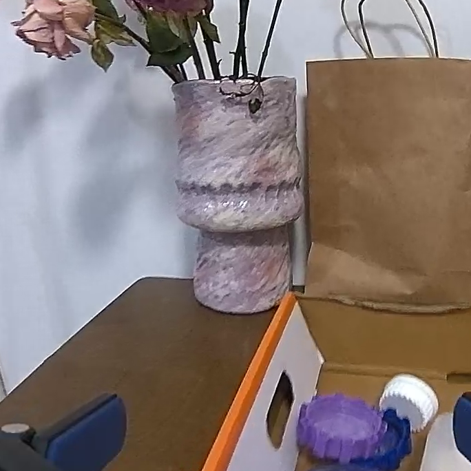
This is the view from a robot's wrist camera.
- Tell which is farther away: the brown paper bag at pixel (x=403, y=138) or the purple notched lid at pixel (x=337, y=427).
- the brown paper bag
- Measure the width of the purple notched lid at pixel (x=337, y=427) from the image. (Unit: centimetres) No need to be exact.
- ~5 cm
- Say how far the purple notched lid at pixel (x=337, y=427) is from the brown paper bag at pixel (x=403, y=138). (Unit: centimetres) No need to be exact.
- ~31 cm
